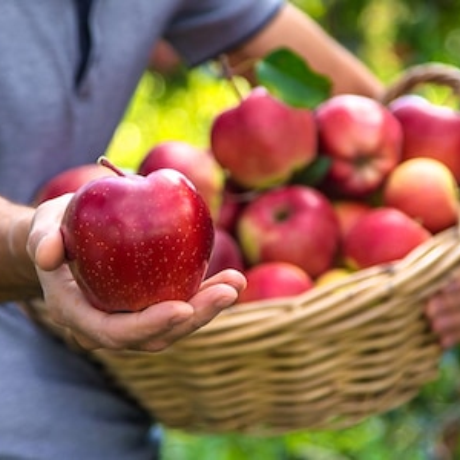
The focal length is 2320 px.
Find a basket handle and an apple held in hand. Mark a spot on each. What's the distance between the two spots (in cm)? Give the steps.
Basket handle: pixel (440, 78), depth ≈ 198.0 cm
Apple held in hand: pixel (137, 239), depth ≈ 139.9 cm
Gap across the image ≈ 24.9 cm
Depth gap = 198.0 − 139.9 = 58.1 cm
Straight-line distance = √(gap across the image² + depth gap²) = √(24.9² + 58.1²) = 63.2 cm
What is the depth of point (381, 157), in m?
1.862
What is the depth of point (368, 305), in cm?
161.7
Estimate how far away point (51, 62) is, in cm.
170.0
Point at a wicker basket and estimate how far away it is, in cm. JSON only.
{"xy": [313, 336], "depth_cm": 162.1}
